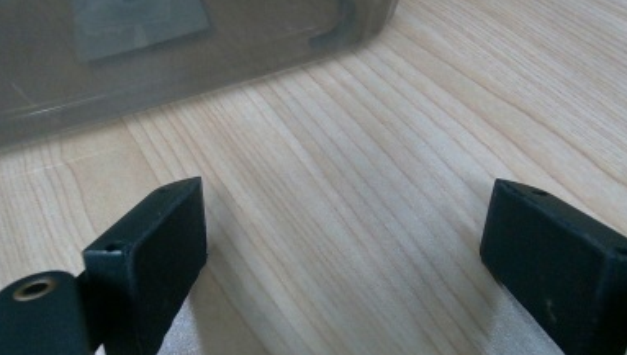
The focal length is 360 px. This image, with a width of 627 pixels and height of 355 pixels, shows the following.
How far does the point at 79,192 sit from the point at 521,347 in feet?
0.439

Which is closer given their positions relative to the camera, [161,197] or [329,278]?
[161,197]

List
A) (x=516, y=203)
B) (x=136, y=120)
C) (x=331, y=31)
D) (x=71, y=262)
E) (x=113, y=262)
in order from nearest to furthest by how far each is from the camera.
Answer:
(x=113, y=262) → (x=516, y=203) → (x=71, y=262) → (x=136, y=120) → (x=331, y=31)

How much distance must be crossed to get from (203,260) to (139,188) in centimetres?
3.4

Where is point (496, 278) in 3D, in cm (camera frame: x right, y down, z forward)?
(5.1, 2.8, 9.8)

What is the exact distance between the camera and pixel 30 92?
11.6 centimetres

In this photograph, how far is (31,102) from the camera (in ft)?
0.388

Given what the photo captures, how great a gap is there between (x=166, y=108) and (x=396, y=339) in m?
0.105

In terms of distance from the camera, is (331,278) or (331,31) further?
(331,31)

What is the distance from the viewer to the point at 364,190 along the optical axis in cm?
11.1

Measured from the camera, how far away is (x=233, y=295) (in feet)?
0.313

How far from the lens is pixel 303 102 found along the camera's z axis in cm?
12.8

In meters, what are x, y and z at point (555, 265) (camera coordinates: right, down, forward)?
(0.047, 0.017, 0.069)

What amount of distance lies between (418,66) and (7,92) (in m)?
0.141

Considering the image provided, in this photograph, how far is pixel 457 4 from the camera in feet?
0.506

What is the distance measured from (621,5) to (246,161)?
17.2 cm

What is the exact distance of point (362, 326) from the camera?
9.2 centimetres

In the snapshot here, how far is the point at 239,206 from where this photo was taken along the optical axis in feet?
0.354

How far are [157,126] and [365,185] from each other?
74mm

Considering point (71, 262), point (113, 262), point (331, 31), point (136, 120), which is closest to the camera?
point (113, 262)

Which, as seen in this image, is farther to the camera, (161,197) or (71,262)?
(71,262)

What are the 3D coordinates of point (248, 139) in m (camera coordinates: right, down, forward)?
(-0.022, -0.013, 0.120)

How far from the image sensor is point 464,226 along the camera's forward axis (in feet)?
0.346
